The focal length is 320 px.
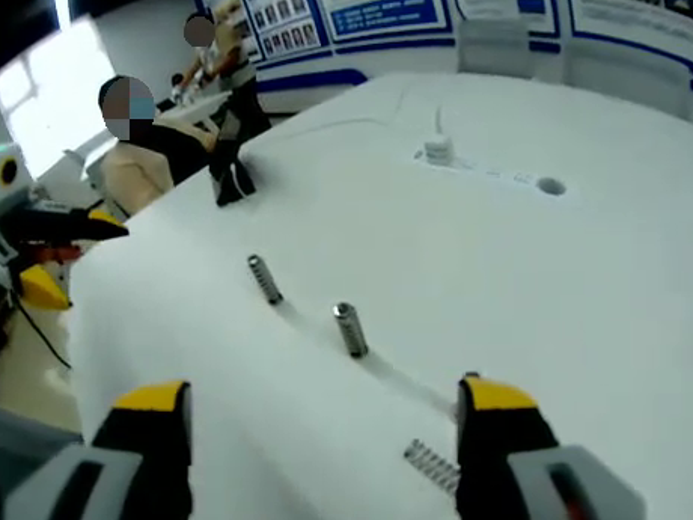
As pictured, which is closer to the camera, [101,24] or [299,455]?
[299,455]

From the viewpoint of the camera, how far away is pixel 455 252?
0.303 meters

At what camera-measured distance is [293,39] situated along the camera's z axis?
256.5 cm

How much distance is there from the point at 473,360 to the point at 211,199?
0.501m

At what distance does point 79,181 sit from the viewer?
2914mm

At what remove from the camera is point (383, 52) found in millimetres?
2111

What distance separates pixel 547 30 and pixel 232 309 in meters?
2.072

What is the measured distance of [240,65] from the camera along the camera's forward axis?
6.474 feet

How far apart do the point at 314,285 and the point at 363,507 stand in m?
0.213

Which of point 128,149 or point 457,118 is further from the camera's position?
point 128,149

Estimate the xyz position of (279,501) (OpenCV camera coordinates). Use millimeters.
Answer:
(-42, 166, 167)

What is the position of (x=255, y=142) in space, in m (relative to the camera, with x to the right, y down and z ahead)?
(-0.225, -0.291, 0.725)

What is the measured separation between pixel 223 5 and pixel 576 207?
4245 millimetres

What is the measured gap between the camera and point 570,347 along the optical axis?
196 millimetres

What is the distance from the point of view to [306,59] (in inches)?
105.28

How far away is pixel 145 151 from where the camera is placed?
0.824 meters

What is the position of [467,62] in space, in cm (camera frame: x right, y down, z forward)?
(71.8, -110.7, 145.7)

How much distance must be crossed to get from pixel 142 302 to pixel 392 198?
14.24 inches

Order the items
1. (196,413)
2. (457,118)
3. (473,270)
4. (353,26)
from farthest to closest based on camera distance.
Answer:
(353,26) → (457,118) → (473,270) → (196,413)

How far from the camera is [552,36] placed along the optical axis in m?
1.195

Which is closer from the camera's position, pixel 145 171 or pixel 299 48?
pixel 145 171

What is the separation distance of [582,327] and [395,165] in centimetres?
34.7

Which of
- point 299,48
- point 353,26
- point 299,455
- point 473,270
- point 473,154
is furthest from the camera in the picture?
point 299,48
